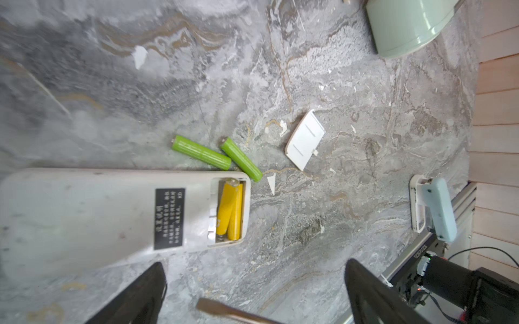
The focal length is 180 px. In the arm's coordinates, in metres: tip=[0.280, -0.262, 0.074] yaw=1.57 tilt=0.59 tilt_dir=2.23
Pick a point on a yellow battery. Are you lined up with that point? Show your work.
Yellow battery: at (235, 223)
Spot straight below the gripper: (220, 231)
Offset right in the image ~ 0.012 m
Offset up in the image ~ 0.004 m
Image right, in the arm's axes = (cos(yaw), sin(yaw)) = (cos(1.57), sin(1.57)) = (0.001, 1.000)
Image up, in the arm's axes = (-sin(yaw), cos(yaw)) = (-1.000, 0.001)
Move = offset right * image right + offset up * image up = 0.012 * (0.001, 1.000) + 0.004 * (-1.000, 0.001) = (-0.004, 0.012) m
New position = tip + move = (0.280, -0.262) + (-0.004, 0.012) = (0.276, -0.250) m
Distance to move = sqrt((-0.004)**2 + 0.012**2) = 0.013 m
Lined up (within 0.02 m)? 0.013 < 0.02, so yes
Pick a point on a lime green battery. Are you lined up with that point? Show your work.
Lime green battery: at (186, 146)
Spot straight below the gripper: (220, 231)
Offset right in the image ~ -0.021 m
Offset up in the image ~ 0.060 m
Image right, in the arm's axes = (cos(yaw), sin(yaw)) = (cos(1.57), sin(1.57)) = (0.001, 1.000)
Image up, in the arm's axes = (-sin(yaw), cos(yaw)) = (-1.000, 0.001)
Move = offset right * image right + offset up * image up = -0.021 * (0.001, 1.000) + 0.060 * (-1.000, 0.001) = (-0.060, -0.021) m
New position = tip + move = (0.280, -0.262) + (-0.060, -0.021) = (0.220, -0.283) m
Distance to move = sqrt((-0.060)**2 + (-0.021)**2) = 0.064 m
Lined up (within 0.02 m)? 0.064 >= 0.02, so no
